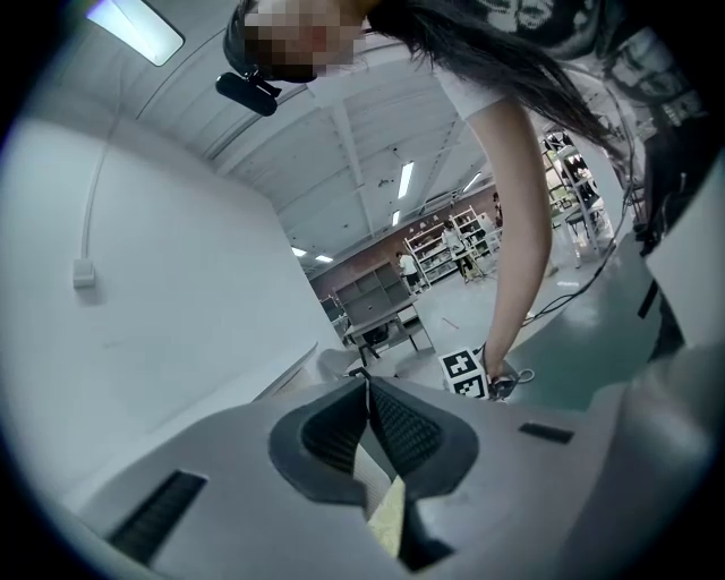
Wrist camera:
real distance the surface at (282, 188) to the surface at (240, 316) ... 2.01 m
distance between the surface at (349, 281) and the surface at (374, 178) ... 1.90 m
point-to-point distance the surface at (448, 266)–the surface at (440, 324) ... 2.55 m
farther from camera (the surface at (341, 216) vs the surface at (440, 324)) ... the surface at (341, 216)
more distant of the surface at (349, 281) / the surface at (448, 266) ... the surface at (448, 266)
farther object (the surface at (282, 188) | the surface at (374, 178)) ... the surface at (374, 178)
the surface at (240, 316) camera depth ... 0.89 m
